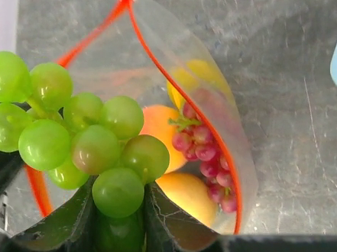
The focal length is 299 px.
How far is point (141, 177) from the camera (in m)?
0.122
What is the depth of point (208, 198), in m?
0.325
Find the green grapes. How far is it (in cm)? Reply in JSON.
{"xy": [78, 139], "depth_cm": 11.2}
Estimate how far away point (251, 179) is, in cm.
32.6
